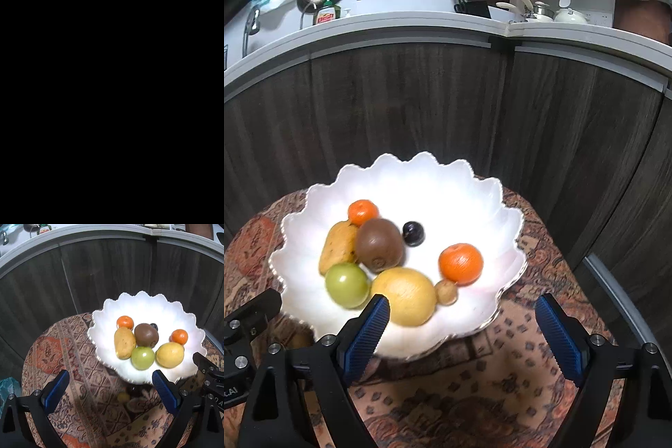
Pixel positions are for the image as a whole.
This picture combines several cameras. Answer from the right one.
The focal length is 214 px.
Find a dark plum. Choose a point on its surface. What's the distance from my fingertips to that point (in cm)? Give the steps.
Where the fingertips would meet: pixel (464, 296), depth: about 12.9 cm
Dark plum: pixel (413, 233), depth: about 25.3 cm
Ahead = object depth - fingertip depth = 25.3 - 12.9 = 12.4 cm
Right of the fingertips: about -6.0 cm
Down from the fingertips: about -4.1 cm
Distance = sqrt(ahead^2 + right^2 + down^2) = sqrt(12.4^2 + (-6.0)^2 + (-4.1)^2) = 14.4 cm
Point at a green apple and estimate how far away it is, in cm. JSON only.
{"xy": [347, 285], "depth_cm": 17.4}
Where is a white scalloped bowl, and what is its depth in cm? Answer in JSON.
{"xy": [424, 186], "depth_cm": 30.8}
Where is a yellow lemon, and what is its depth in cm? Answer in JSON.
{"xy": [405, 296], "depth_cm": 16.5}
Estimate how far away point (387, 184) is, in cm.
30.2
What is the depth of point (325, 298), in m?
0.190
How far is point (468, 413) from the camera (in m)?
0.143
